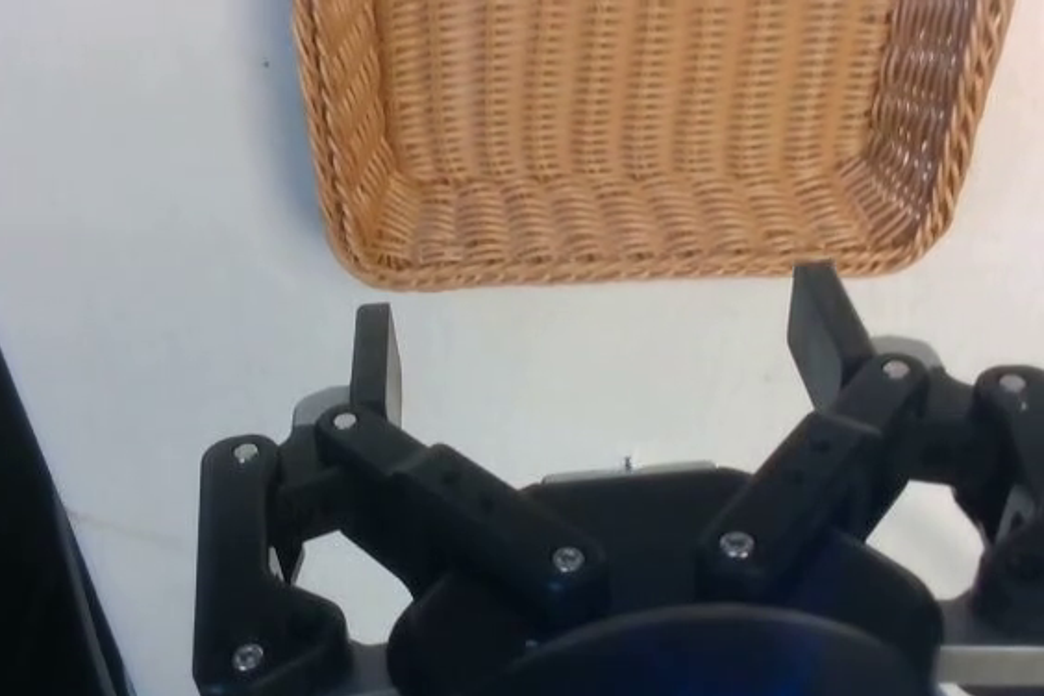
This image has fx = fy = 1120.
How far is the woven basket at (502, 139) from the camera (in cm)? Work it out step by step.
Real span ~ 29.7 cm
Opposite edges: (313, 144), (972, 144)
Span in pixels = 972 - 313 = 659 px
Distance from the camera = focal length * real span / span in pixels = 1120 * 29.7 / 659 = 50.5 cm
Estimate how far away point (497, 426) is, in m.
0.711
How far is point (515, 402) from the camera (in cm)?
69.6
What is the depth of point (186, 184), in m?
0.589
